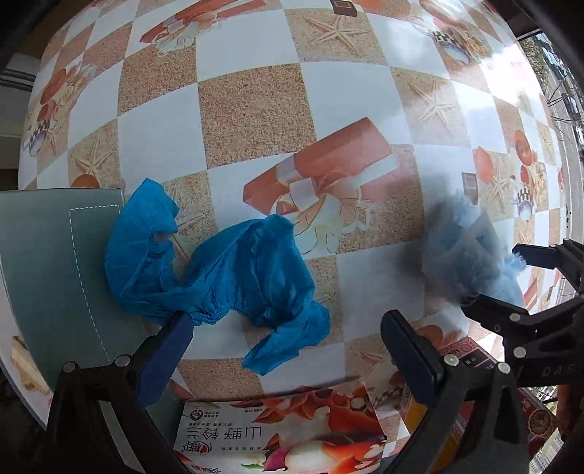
Q1. What's the range from the camera to the crumpled bright blue cloth at (x=226, y=270) in cm? A rough figure will do.
A1. 12

Q2. distance camera the printed tissue pack at (x=281, y=434)
(Unit: cm) A rough figure will do.
A2. 11

Q3. What depth would a depth sensor at the camera report for the spot at (x=467, y=307) in cm? A rough figure will do.
A3. 11

Q4. From the camera, how far is the spot at (x=335, y=217) in cm? A rough figure will do.
A4. 13

Q5. Of the spot at (x=249, y=309) and the spot at (x=114, y=268), which is a longer way from the camera?
A5. spot at (x=249, y=309)

Q6. Which is closer to the camera if you compare the spot at (x=352, y=148) and the spot at (x=367, y=319)?
A6. spot at (x=352, y=148)

Q7. Range to the spot at (x=356, y=326) in cm? A rough figure will do.
A7. 14

Q8. Using depth, how far is the spot at (x=335, y=217) from the printed tissue pack at (x=281, y=434) in cm? A rough figure will do.
A8. 15

